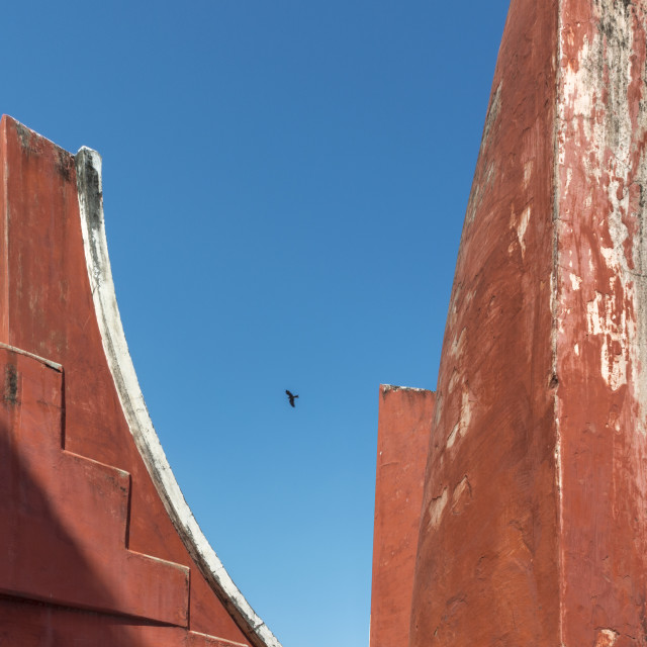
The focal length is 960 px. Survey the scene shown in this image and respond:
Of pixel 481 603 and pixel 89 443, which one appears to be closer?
pixel 481 603

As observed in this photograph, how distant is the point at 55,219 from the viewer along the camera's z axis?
4816mm

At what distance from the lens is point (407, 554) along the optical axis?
570cm

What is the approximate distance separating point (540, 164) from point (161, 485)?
2756mm

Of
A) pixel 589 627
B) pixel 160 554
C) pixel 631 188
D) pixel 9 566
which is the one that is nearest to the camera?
pixel 589 627

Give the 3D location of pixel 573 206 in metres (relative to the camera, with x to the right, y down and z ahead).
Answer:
(0.72, -0.34, 2.77)

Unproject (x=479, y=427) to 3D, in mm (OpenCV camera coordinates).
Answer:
(469, 311, 2875)

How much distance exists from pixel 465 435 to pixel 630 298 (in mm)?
644

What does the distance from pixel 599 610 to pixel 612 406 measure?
1.77ft

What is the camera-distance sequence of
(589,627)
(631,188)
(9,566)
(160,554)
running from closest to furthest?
(589,627) < (631,188) < (9,566) < (160,554)

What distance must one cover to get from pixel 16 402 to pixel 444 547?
2070mm

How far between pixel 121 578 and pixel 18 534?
0.62 m

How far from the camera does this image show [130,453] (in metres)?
4.76

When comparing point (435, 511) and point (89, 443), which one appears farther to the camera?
point (89, 443)

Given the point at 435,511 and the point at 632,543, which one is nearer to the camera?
the point at 632,543

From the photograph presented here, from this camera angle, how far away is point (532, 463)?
2.57 metres

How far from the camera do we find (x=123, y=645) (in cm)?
427

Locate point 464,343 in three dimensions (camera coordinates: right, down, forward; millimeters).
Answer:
(459, 64, 3115)

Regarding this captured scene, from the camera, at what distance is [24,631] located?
389 centimetres

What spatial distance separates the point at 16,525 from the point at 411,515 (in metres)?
2.64

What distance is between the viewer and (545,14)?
123 inches

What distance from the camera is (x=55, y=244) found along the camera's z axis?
4773mm

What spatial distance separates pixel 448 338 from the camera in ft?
10.9
